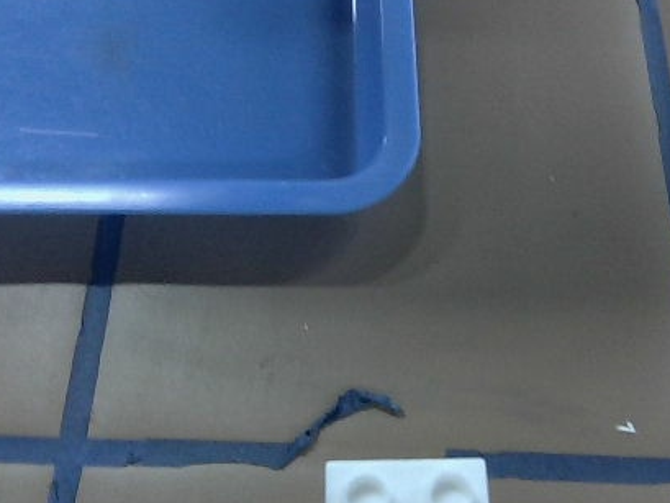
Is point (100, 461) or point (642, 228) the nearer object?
point (100, 461)

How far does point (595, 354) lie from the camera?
29.0cm

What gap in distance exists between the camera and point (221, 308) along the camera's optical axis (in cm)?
29.8

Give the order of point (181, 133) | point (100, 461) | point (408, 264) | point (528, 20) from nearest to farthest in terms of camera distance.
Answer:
point (100, 461) → point (408, 264) → point (181, 133) → point (528, 20)

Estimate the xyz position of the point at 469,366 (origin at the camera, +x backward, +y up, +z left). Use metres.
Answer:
(-0.288, -0.044, -0.052)

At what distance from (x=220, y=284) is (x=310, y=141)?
7.6cm

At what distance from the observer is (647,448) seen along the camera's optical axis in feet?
0.90

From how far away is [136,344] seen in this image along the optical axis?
0.959ft

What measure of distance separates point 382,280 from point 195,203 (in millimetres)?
79

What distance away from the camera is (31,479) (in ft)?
0.89

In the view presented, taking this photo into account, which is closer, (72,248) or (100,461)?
(100,461)

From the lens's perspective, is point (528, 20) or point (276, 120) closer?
point (276, 120)

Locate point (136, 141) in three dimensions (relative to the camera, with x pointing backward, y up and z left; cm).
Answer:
(-33.4, 4.7, 8.6)

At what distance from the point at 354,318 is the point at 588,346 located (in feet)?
0.30

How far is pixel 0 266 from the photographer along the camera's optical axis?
30.7 centimetres

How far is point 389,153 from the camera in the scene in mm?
293

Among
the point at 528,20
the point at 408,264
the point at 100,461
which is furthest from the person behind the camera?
the point at 528,20

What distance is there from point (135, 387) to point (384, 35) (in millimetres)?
174

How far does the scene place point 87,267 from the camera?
30.7 cm

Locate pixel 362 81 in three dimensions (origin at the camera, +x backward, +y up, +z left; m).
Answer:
(-0.339, 0.075, -0.012)

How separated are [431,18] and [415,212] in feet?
0.35

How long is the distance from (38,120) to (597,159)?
0.24 meters

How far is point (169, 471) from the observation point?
27.1 centimetres
